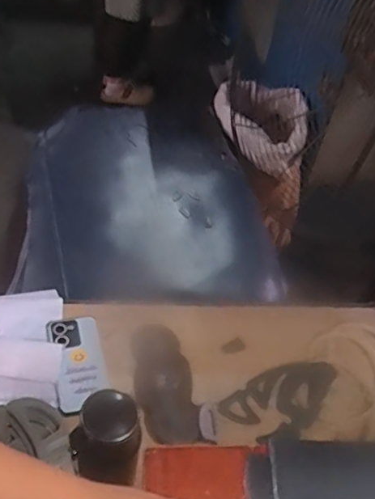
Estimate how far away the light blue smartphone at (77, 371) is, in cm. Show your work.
Edges: (61, 320), (77, 413)
Real span across the line of sight: about 14.8 cm
Apparent span = sqrt((77 - 61)^2 + (413 - 320)^2) = 94 px
Focal length: about 530 px
Distance = focal length * real span / apparent span = 530 * 14.8 / 94 = 83.4 cm
